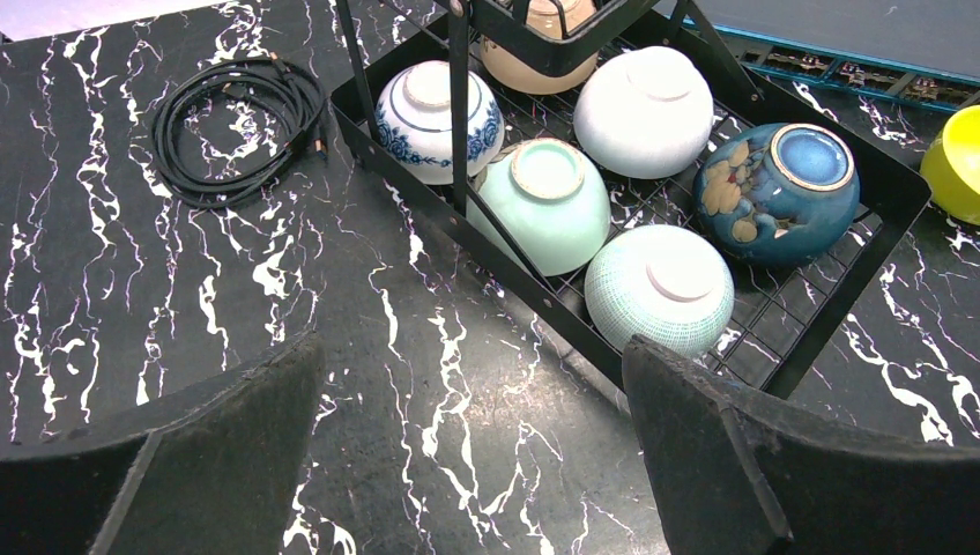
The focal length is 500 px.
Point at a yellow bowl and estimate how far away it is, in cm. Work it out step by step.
Location: (953, 162)
Opposite edges: (949, 117), (949, 215)
Size in the image = 215 − 117 = 98 px
Actual size ≈ 8.5 cm
Distance from the camera = focal length × actual size ÷ size in the image = 500 × 8.5 ÷ 98 = 43.4 cm
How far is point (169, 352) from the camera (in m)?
0.397
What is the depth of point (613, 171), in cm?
43.6
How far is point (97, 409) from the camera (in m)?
0.379
